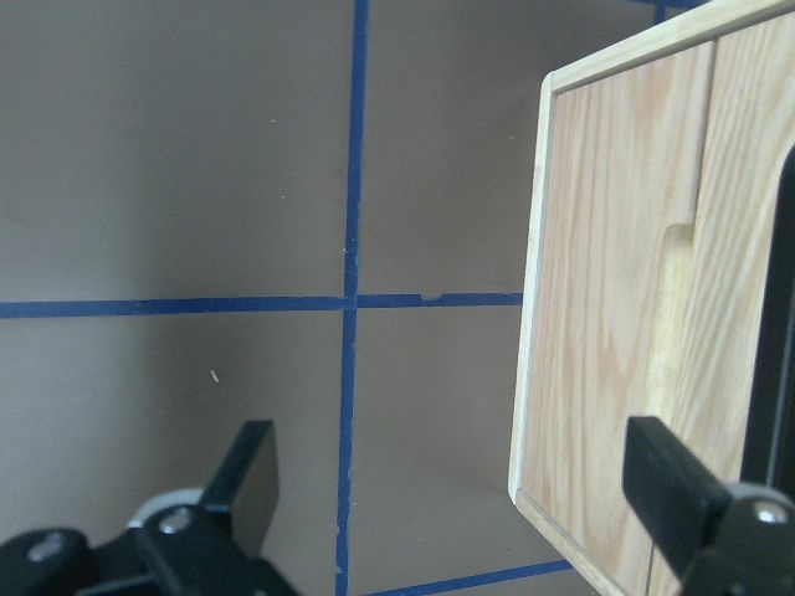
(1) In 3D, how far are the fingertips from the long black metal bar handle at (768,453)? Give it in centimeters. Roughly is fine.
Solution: 13
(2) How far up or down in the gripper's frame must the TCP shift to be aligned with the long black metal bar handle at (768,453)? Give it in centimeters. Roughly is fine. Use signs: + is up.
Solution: -3
